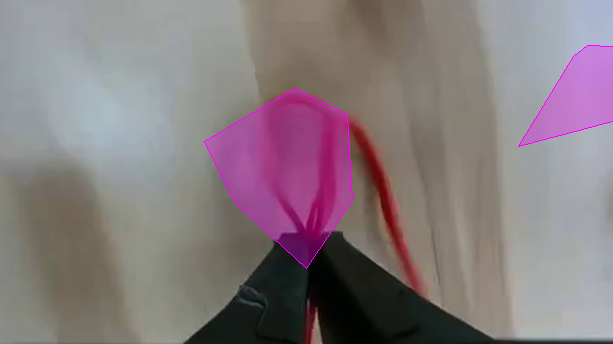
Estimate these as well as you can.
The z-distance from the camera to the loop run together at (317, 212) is 11 cm.
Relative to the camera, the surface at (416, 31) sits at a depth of 11 cm.
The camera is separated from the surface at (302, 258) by 9 cm.
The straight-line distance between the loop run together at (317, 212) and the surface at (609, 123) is 8 cm.
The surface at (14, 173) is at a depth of 10 cm.
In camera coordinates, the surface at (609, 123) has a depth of 13 cm.
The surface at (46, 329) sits 11 cm from the camera.
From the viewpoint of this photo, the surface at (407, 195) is 12 cm away.
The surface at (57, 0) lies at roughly 10 cm from the camera.
